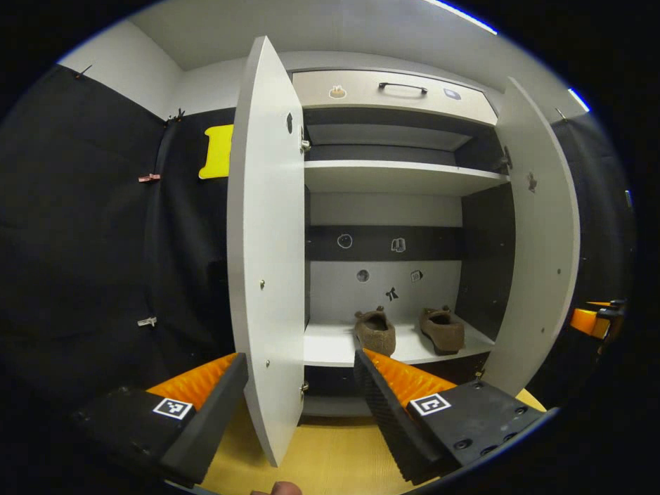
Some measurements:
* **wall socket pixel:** Not in frame
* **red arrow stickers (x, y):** Not in this picture
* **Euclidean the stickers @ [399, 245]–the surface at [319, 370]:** 51.6 cm
